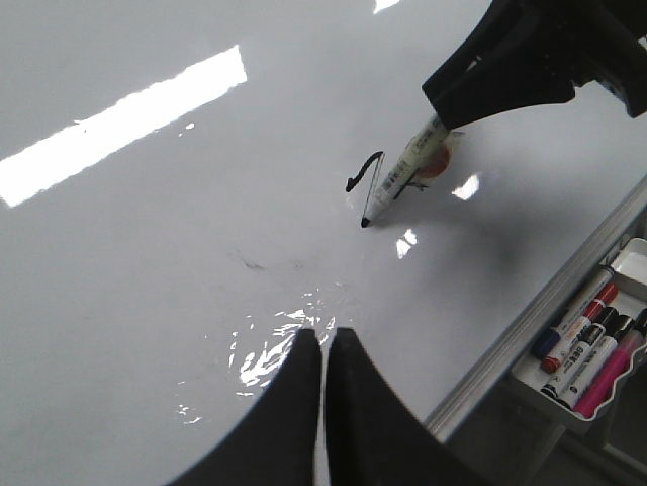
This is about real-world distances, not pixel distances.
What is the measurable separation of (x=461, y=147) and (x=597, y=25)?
175 millimetres

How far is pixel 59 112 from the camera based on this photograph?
29.4 cm

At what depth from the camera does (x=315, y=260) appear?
0.33 meters

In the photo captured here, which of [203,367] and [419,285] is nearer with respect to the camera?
[203,367]

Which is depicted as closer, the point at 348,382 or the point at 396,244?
the point at 348,382

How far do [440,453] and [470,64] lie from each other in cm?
26.4

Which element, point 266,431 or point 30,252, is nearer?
point 266,431

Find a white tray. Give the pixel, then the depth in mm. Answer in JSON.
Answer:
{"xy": [526, 378], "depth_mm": 494}

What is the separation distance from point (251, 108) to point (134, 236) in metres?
0.12

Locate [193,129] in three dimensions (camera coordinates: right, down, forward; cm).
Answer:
(-8.4, -6.0, 32.2)

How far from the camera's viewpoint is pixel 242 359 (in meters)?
0.29

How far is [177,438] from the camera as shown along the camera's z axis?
0.27 m

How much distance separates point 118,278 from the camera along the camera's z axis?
0.28 metres

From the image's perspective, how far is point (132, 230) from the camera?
29.0 cm

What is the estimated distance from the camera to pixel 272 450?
6.7cm

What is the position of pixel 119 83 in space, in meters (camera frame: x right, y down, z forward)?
(-0.127, -0.086, 0.312)

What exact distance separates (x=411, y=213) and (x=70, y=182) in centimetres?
22.4

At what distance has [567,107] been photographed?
45.2 cm
